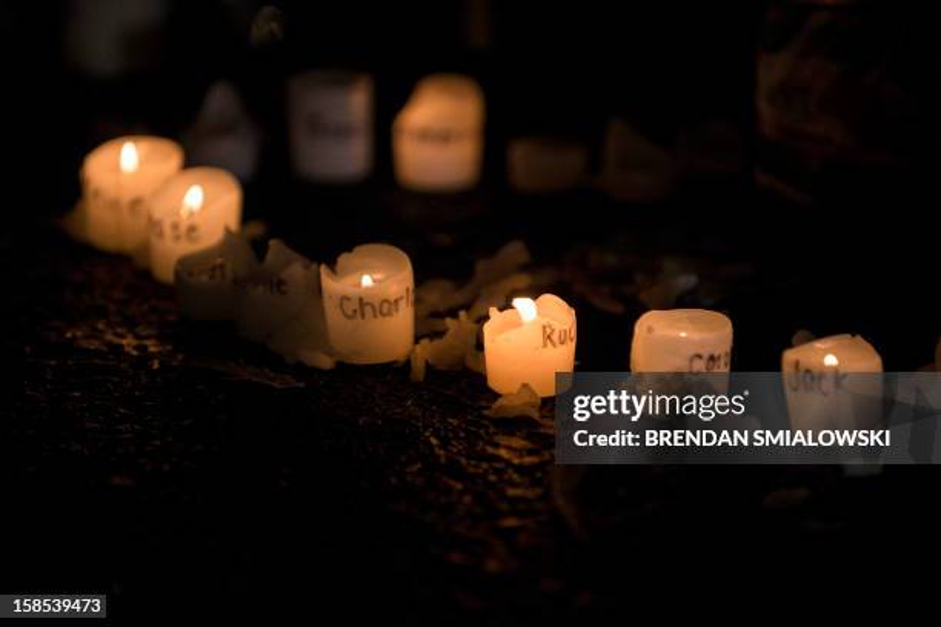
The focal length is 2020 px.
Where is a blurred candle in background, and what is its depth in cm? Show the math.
Position in the image: (440, 136)
Opposite edges: (426, 191), (454, 74)
Span in the image = sqrt((454 - 426)^2 + (191 - 74)^2) = 120 px
Physical span: about 5.5 cm
Depth = focal length * physical span / span in the image = 2020 * 5.5 / 120 = 92.6 cm
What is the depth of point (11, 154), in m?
0.98
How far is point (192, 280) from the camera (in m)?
0.76
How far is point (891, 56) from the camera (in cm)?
78.8
